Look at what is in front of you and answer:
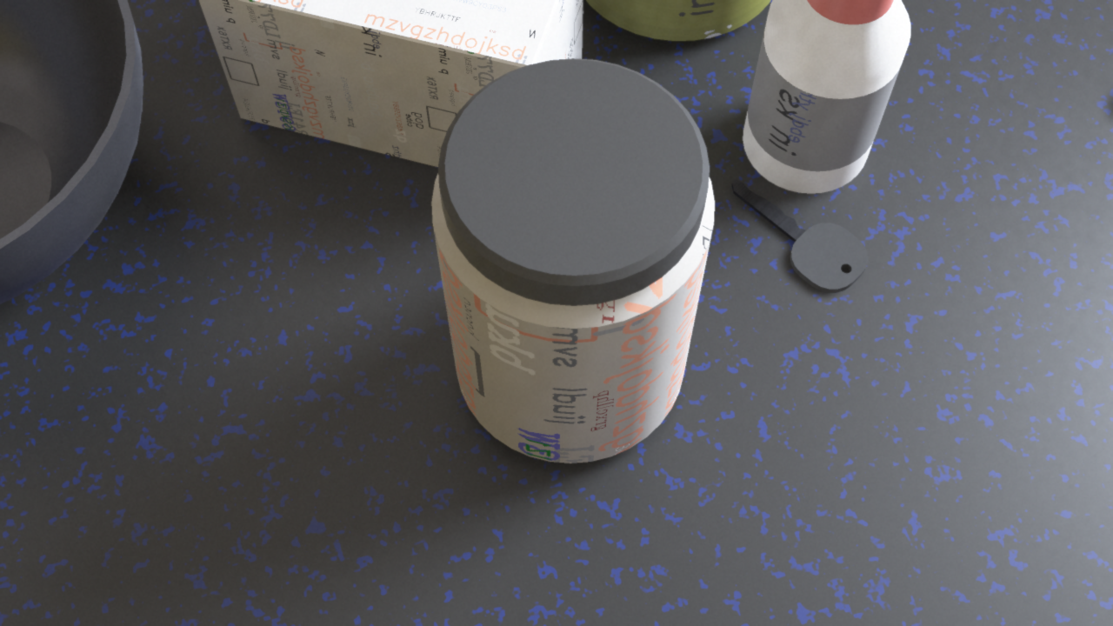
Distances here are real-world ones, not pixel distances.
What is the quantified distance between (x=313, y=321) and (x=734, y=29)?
20.3cm

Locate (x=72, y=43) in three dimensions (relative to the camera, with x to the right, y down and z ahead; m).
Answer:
(-0.181, -0.101, 0.504)

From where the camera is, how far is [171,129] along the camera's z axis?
0.52 m

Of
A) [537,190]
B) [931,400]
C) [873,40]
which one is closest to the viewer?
[537,190]

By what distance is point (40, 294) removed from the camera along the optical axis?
1.594 feet

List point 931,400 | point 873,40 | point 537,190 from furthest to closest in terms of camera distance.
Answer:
point 931,400, point 873,40, point 537,190

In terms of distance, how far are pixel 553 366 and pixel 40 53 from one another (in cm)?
26.1

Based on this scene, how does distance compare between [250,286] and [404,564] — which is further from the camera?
[250,286]

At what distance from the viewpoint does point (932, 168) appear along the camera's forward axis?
511mm

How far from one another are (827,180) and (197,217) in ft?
0.77

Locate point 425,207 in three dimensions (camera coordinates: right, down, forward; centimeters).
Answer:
(-4.9, -4.0, 50.3)

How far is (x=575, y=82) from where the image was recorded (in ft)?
1.23

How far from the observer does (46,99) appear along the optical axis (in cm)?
51.5

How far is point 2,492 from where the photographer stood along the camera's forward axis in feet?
1.48

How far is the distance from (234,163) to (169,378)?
91mm

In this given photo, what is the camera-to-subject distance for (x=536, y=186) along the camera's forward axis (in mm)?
358

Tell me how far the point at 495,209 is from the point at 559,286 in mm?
28

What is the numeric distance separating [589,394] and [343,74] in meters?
0.16

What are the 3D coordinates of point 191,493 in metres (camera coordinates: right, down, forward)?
(-0.122, 0.061, 0.451)

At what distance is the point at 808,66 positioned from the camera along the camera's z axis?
445 mm

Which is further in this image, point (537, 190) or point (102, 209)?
point (102, 209)

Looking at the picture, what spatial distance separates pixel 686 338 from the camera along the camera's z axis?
16.35 inches
